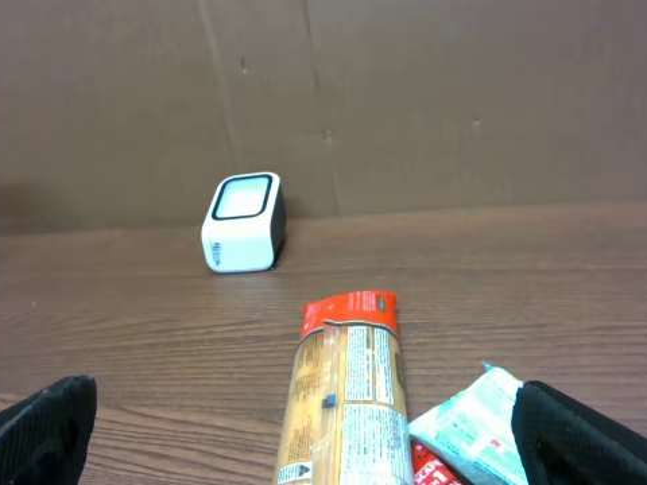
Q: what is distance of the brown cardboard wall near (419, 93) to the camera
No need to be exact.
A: 22 inches
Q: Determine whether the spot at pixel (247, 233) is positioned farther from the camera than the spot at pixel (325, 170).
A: No
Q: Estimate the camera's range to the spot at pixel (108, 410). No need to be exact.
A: 14 inches
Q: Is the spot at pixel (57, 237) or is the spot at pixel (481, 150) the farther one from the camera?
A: The spot at pixel (57, 237)
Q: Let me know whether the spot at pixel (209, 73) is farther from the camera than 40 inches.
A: No
